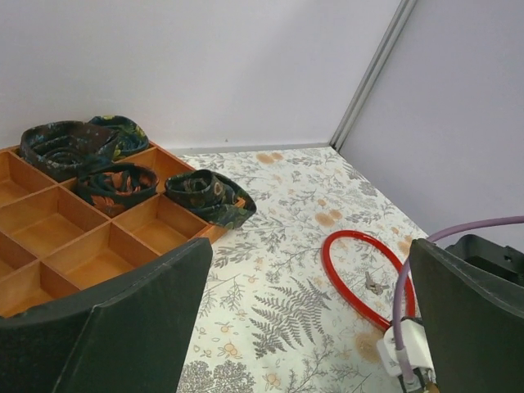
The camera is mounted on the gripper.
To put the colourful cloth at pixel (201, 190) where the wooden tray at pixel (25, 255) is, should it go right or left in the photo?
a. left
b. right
a. left
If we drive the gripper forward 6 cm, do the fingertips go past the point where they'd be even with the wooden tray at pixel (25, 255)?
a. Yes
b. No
b. No
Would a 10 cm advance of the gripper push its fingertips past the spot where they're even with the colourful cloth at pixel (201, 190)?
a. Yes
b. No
b. No
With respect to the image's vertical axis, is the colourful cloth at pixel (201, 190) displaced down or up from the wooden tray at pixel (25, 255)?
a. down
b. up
b. up
